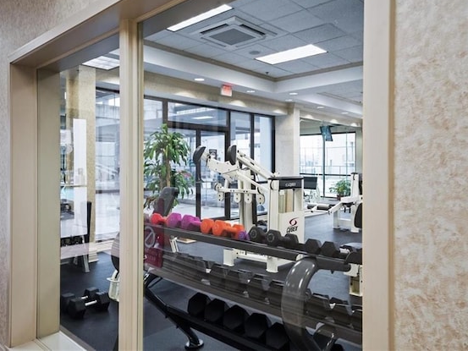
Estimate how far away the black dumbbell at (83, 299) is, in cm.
284.2
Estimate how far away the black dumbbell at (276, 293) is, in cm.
241.8
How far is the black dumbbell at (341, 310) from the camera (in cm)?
201.7
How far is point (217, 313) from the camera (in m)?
2.613
